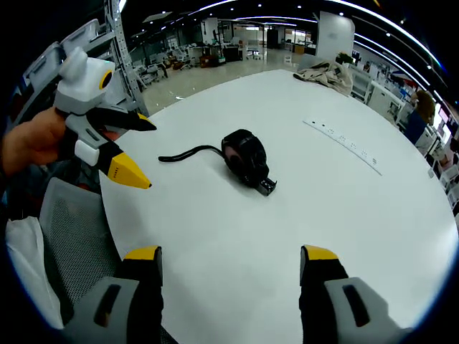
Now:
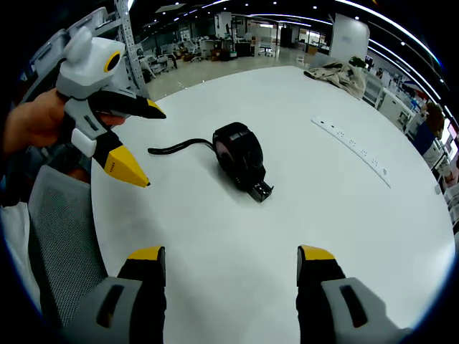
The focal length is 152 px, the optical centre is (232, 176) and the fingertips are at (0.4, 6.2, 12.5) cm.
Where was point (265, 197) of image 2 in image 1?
[271, 191]
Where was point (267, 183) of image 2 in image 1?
[271, 179]
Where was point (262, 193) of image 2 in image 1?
[268, 187]
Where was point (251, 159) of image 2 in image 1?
[257, 159]
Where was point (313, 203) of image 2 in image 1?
[311, 194]
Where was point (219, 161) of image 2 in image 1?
[228, 164]
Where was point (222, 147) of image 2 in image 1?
[232, 151]
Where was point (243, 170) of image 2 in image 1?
[251, 170]
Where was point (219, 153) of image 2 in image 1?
[228, 157]
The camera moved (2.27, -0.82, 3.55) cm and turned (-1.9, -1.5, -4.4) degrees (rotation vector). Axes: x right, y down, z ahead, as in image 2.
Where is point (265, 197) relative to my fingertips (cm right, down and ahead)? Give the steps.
In image 1: (271, 191)
Lens distortion: small
Without the rotation = (271, 191) rotated by (1.9, 1.5, 4.4) degrees = (274, 189)
Shift in x = 274 − 265 = 9 px, too small to triangulate
Depth ≈ 22.4 cm
Right of the camera = (x − centre x) × depth ÷ focal length = (265 − 232) × 22.4 ÷ 152 = 4.9 cm
Down from the camera = (y − centre y) × depth ÷ focal length = (197 − 176) × 22.4 ÷ 152 = 3.1 cm
Offset = (right, down, depth) − fingertips = (4.9, 3.1, 22.4) − (0.4, 6.2, 12.5) = (4.5, -3.1, 9.9) cm
Between the fingers? no
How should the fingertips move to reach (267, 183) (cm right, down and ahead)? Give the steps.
In image 1: (271, 179)
Lens distortion: small
Without the rotation = (271, 179) rotated by (1.9, 1.5, 4.4) degrees = (275, 177)
Shift in x = 275 − 267 = 8 px, too small to triangulate
Depth ≈ 24.7 cm
Right of the camera ≈ 5.9 cm
Down from the camera ≈ 1.1 cm
Offset = (right, down, depth) − fingertips = (5.9, 1.1, 24.7) − (0.4, 6.2, 12.5) = (5.5, -5.1, 12.2) cm
Between the fingers? no
